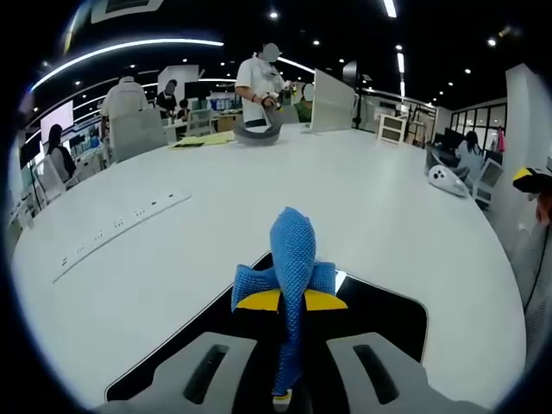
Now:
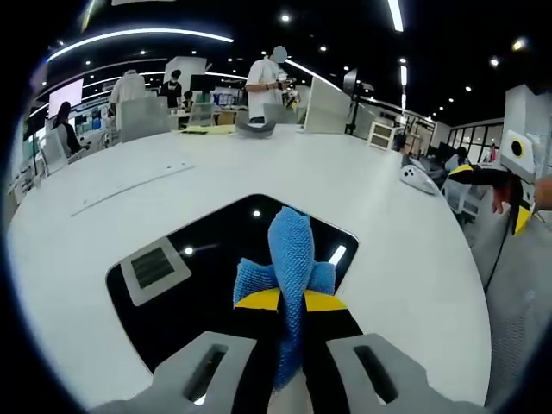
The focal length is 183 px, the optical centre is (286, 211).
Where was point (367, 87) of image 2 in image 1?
[365, 78]
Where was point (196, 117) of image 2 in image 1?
[194, 125]
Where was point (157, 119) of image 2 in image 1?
[152, 133]
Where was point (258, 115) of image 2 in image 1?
[255, 117]
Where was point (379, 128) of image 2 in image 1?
[388, 120]
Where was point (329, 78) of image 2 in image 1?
[327, 72]
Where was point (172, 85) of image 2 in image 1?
[168, 95]
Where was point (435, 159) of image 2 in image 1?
[442, 146]
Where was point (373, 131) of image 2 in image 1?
[383, 124]
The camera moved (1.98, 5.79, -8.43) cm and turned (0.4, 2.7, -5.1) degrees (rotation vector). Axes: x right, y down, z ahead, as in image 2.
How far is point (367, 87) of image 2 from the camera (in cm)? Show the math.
Same point in image 1: (365, 78)
Lens distortion: too large to triangulate
Depth ≈ 430.2 cm
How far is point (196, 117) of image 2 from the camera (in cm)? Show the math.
Same point in image 1: (194, 125)
Lens distortion: too large to triangulate
Depth ≈ 232.9 cm
